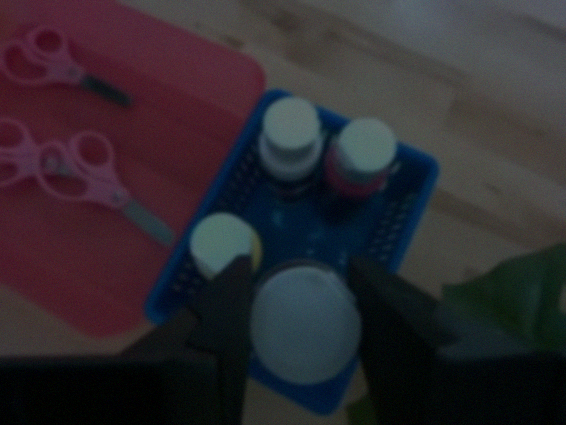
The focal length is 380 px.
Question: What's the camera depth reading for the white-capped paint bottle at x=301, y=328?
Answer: 3.6 inches.

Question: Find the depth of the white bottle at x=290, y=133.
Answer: 7.0 inches.

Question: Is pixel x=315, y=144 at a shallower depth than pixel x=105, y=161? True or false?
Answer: True.

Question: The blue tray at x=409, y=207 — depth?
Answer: 8.7 inches.

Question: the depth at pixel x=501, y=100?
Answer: 11.9 inches.

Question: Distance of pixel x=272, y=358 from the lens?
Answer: 3.6 inches.

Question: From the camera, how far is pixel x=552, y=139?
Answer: 11.6 inches.

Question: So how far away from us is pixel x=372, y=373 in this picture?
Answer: 3.5 inches.

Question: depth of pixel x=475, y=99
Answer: 11.9 inches.

